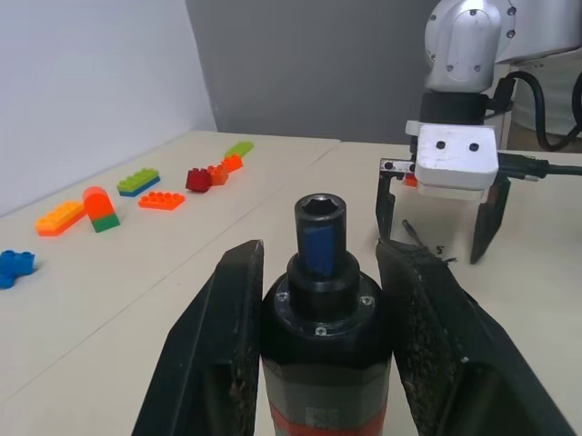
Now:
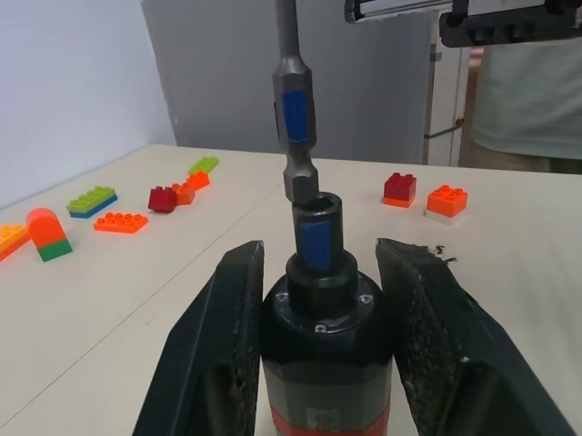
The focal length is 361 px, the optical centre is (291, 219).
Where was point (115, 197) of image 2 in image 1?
[157, 178]
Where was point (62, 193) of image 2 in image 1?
[113, 175]
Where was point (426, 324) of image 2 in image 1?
on the gripper
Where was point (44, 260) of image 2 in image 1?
[96, 231]
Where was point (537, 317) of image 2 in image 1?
[540, 293]
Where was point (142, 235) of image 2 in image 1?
[179, 212]
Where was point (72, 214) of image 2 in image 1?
[121, 193]
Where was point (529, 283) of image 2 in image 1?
[539, 262]
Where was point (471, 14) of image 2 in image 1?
moved
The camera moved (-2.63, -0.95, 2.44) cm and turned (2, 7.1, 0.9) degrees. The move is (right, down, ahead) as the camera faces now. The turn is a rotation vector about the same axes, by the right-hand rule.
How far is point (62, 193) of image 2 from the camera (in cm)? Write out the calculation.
Same point in image 1: (113, 175)
Lens distortion: small
With the camera's turn undone = (113, 175) rotated by (-2, -7.1, -0.9) degrees = (54, 188)
Disparity in x = 54 - 62 = -8 px, too small to triangulate
Estimated depth ~ 55.9 cm
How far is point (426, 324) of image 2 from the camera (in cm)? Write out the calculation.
Same point in image 1: it moves with the camera, so can't triangulate
Estimated depth ~ 6.6 cm
